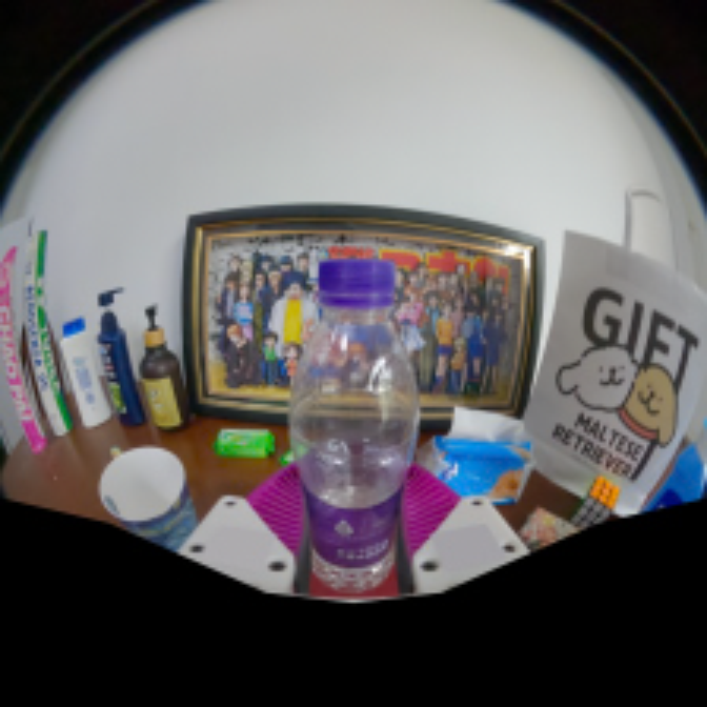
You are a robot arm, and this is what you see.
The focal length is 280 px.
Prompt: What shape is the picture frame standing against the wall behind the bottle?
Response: The picture frame is rectangular.

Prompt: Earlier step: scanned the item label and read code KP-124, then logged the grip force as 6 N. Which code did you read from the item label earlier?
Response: KP-124

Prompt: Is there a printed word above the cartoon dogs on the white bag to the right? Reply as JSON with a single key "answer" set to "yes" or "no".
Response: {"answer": "yes"}

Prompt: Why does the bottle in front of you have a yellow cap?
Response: It doesn't; its cap is purple.

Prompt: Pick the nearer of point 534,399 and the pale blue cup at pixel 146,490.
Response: the pale blue cup at pixel 146,490

